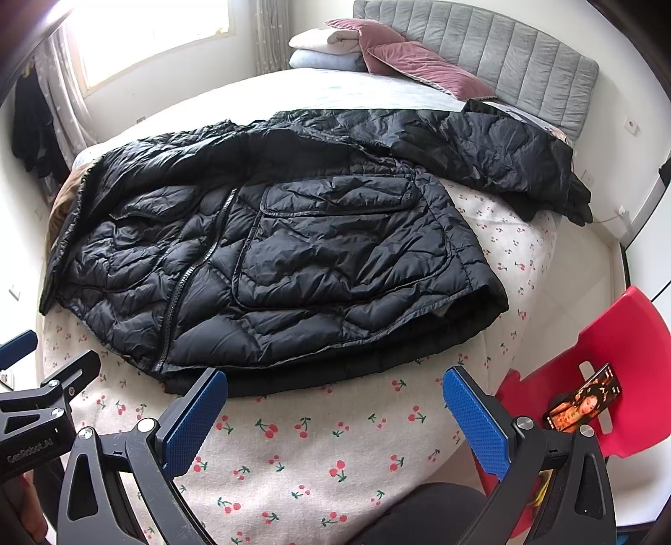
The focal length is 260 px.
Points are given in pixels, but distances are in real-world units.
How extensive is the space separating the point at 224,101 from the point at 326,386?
1151 millimetres

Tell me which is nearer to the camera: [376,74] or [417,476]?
[417,476]

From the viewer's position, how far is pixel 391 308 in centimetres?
20.3

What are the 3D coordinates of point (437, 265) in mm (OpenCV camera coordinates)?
(90, -23, 216)

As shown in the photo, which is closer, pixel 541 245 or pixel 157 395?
pixel 157 395

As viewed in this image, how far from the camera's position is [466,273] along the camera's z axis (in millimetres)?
200

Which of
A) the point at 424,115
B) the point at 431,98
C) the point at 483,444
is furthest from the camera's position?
the point at 431,98

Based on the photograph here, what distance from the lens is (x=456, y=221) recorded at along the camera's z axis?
265 mm

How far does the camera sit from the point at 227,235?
27.8cm

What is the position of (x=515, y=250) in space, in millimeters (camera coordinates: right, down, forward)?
(272, -61, 321)

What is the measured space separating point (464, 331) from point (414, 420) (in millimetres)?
90

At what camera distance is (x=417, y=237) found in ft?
0.820

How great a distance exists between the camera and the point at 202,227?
0.930 feet

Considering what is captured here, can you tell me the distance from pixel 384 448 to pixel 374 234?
0.206m

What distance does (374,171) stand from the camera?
369mm

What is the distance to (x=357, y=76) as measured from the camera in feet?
3.353

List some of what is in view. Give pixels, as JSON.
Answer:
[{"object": "red plastic chair", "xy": [608, 335]}, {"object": "phone", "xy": [582, 402]}, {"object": "grey headboard", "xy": [503, 54]}]
